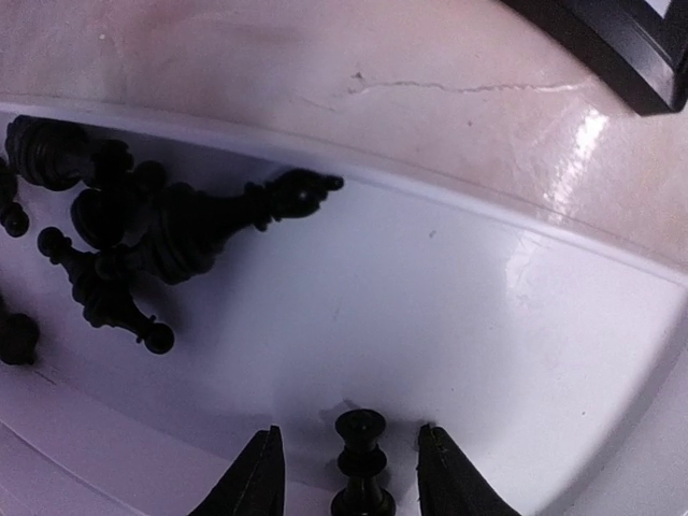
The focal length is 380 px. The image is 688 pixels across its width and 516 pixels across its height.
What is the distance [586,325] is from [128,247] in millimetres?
112

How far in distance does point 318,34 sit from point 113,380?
11.7cm

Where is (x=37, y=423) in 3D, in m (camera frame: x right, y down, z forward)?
(-0.106, 0.056, 0.091)

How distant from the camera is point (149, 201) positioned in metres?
0.076

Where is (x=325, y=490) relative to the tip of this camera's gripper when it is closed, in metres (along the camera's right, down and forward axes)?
(-0.008, 0.023, 0.011)

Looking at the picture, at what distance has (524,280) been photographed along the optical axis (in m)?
0.078

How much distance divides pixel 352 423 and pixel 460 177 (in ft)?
0.216

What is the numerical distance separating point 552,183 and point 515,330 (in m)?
0.035

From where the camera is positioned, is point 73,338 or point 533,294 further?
point 73,338

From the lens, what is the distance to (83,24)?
0.240ft

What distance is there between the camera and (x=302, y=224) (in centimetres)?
8.1

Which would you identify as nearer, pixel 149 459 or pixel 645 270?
pixel 645 270

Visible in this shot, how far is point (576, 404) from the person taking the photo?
86mm

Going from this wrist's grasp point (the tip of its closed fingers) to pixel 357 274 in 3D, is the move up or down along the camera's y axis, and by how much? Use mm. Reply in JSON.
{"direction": "up", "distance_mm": 47}

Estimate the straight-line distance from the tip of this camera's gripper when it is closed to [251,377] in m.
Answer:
0.033

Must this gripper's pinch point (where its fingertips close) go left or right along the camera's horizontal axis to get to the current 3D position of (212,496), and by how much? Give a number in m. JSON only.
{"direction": "left", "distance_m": 0.027}

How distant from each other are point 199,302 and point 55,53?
0.285 feet

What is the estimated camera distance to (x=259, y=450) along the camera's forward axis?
80 mm

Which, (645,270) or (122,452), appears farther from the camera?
(122,452)

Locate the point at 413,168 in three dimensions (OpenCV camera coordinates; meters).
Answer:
(0.014, -0.019, 0.076)

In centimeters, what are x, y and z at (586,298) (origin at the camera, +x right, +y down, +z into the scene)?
(5.7, 0.9, 7.7)

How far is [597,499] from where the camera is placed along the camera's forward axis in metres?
0.090

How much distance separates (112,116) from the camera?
8.0 centimetres

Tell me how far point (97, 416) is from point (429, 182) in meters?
0.129

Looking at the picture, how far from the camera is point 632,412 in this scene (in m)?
0.085
